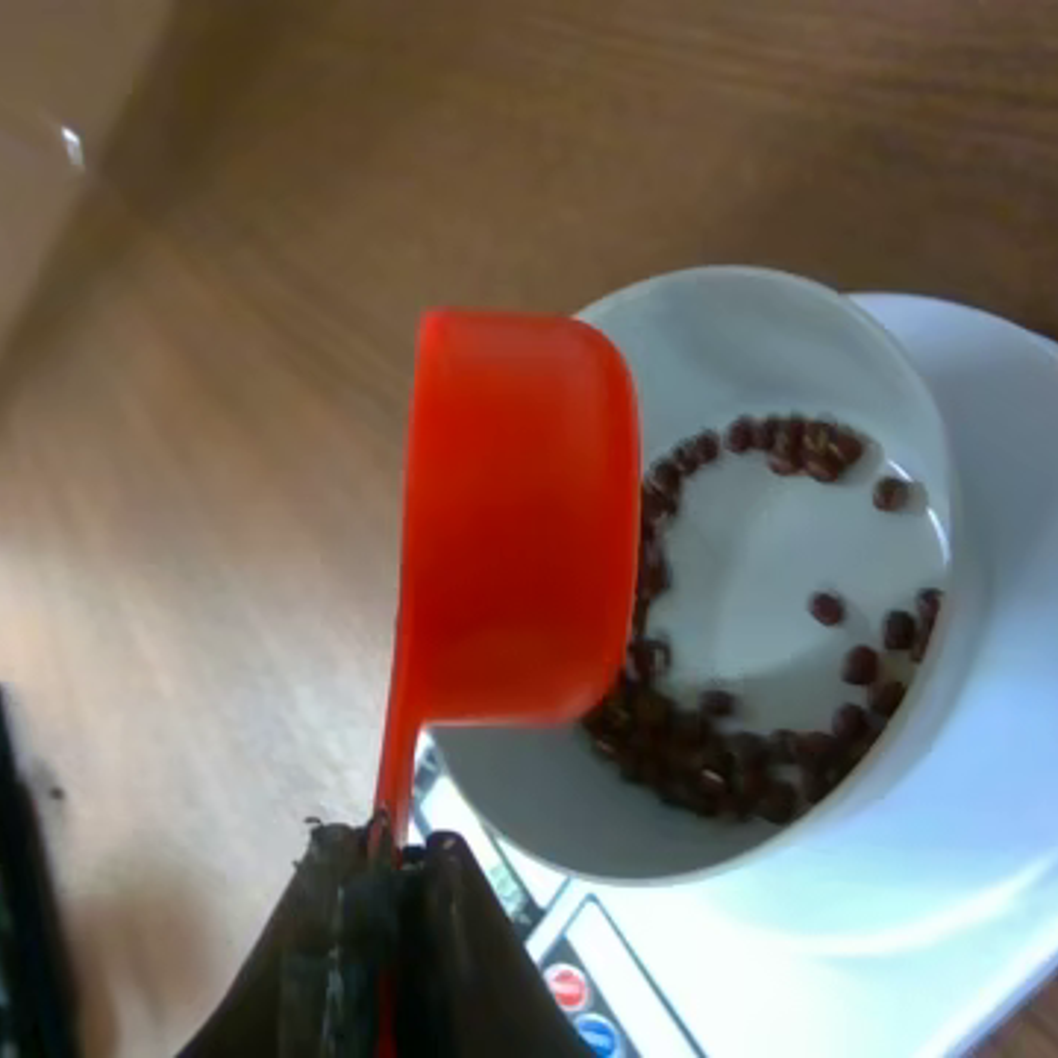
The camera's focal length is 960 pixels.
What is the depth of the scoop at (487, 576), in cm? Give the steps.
Real span ~ 2.6 cm
Edges: (400, 569), (632, 590)
Span in the image = sqrt((632 - 400)**2 + (590 - 569)**2) = 233 px
Depth = focal length * real span / span in the image = 960 * 2.6 / 233 = 10.7 cm
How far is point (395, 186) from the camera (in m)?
0.463
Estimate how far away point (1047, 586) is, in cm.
16.9
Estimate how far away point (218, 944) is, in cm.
39.0
